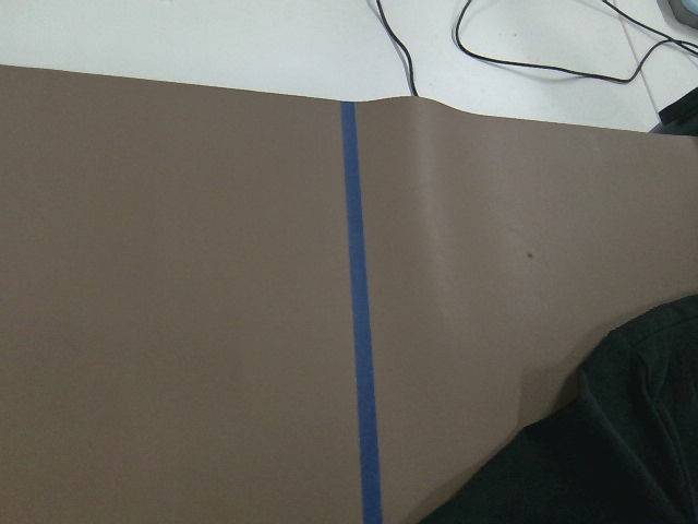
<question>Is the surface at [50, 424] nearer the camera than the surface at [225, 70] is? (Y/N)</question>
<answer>Y</answer>
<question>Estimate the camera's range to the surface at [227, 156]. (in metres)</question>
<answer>0.323</answer>
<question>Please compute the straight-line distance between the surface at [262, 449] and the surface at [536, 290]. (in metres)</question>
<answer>0.198</answer>
